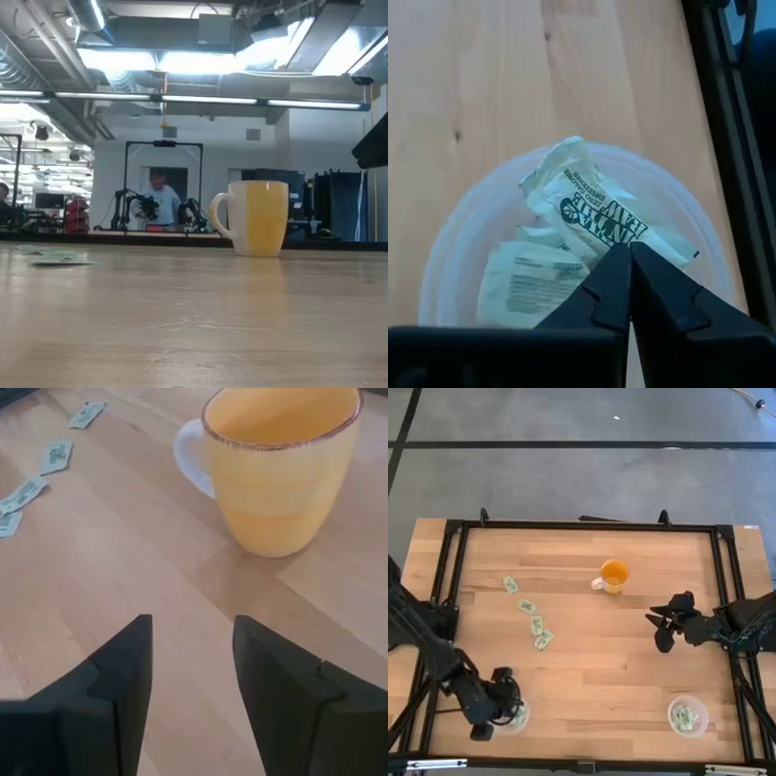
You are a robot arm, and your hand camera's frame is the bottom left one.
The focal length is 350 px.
**Question:** Give the along-axis distance from the fingertip plane to the orange mug located at [280, 462]. (in mm) Return JSON.
**Answer:** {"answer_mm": 97}

**Question:** What side-to-side motion aligns the claw with the orange mug located at [280, 462] (mm)? Return JSON. Use signs: + is left.
**Answer:** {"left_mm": -51}

**Question:** Along the hand's up/down axis, how far is the orange mug located at [280, 462] from the gripper's pointing line (mm)? Return JSON. Positive means up.
**Answer:** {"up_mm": 50}

